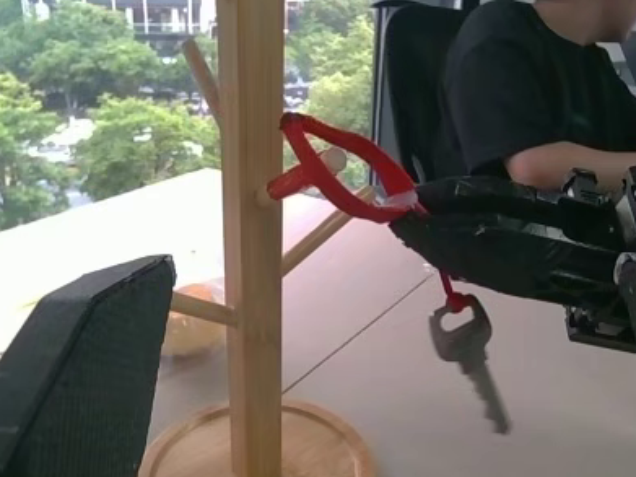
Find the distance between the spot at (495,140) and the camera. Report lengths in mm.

908

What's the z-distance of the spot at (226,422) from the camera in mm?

399

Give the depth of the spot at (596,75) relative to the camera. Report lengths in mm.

990

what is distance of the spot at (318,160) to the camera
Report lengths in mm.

238

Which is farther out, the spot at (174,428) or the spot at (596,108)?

spot at (596,108)

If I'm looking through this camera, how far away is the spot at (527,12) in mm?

971

